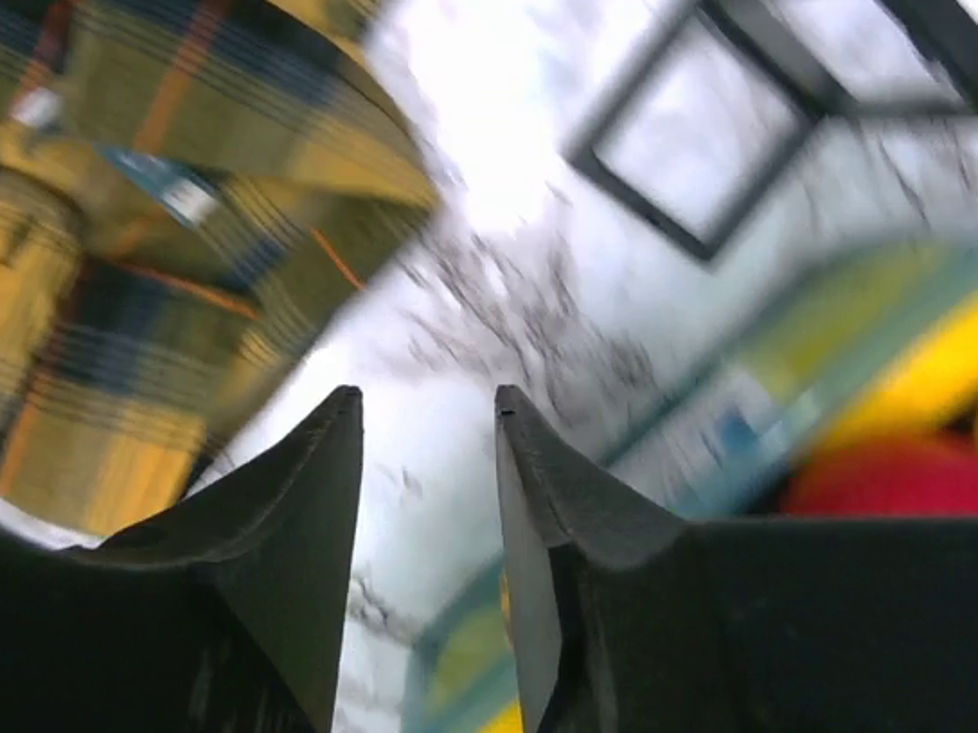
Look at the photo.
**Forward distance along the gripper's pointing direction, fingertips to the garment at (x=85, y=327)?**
Roughly 52 millimeters.

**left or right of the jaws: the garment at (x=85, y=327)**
My answer: left.

